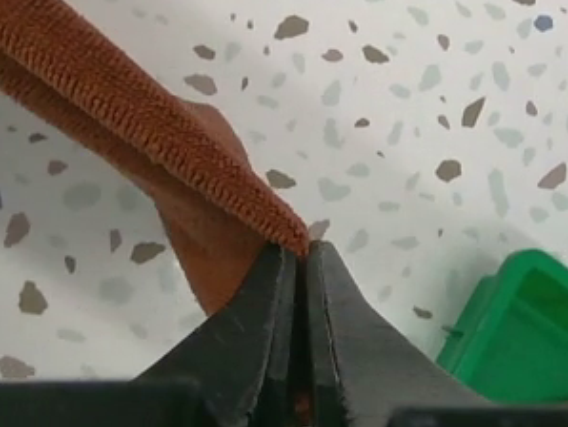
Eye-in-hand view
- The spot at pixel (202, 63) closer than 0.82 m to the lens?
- Yes.
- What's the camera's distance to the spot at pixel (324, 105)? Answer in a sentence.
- Measured from the camera, the spot at pixel (324, 105) is 0.482 m away.
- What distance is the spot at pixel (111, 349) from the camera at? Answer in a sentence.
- Looking through the camera, the spot at pixel (111, 349) is about 0.439 m away.
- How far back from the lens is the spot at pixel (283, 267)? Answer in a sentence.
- The depth of the spot at pixel (283, 267) is 0.125 m.
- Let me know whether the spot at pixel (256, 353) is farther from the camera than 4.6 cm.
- Yes.
